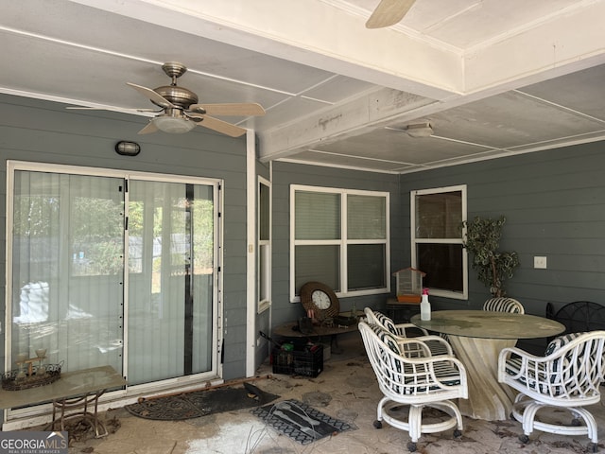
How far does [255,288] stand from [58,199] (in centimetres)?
207

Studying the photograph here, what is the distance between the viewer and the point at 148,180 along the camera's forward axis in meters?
4.00

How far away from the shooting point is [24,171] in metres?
3.43

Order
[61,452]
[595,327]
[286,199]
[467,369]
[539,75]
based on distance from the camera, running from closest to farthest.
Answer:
[539,75], [61,452], [467,369], [595,327], [286,199]

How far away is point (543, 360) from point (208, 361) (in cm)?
302

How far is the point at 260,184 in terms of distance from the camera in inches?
192

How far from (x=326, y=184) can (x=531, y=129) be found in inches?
104

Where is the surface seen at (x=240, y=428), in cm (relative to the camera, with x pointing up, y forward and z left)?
(-157, 330, 48)

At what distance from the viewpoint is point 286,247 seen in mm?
5469

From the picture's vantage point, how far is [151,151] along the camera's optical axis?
3.96 meters

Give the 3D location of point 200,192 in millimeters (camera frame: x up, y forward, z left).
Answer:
(352, 4320, 1036)

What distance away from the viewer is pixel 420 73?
244 centimetres

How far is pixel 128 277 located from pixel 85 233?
54 cm

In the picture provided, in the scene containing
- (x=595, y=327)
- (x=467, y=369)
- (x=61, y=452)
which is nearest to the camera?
(x=61, y=452)

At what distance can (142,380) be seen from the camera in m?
3.96

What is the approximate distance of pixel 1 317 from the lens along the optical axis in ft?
10.7

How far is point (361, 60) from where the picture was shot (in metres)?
2.21

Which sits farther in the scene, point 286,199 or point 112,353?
point 286,199

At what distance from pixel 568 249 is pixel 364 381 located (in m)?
2.65

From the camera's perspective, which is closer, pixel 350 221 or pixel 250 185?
pixel 250 185

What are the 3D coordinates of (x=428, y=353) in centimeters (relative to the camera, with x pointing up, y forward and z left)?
(-101, 339, -101)

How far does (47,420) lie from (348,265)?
3948 millimetres

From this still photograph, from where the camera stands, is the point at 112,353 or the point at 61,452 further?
the point at 112,353
